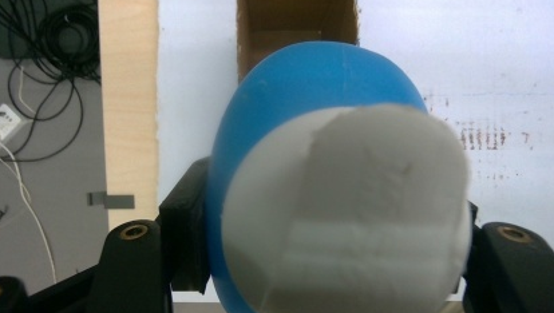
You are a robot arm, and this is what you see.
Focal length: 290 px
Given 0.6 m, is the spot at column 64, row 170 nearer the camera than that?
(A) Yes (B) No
(B)
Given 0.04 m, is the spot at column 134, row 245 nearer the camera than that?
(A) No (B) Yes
(A)
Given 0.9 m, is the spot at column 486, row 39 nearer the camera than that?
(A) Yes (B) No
(A)
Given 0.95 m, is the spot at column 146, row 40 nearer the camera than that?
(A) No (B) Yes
(B)
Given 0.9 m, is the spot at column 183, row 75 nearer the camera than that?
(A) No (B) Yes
(B)
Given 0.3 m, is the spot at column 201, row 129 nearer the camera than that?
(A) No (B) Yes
(A)
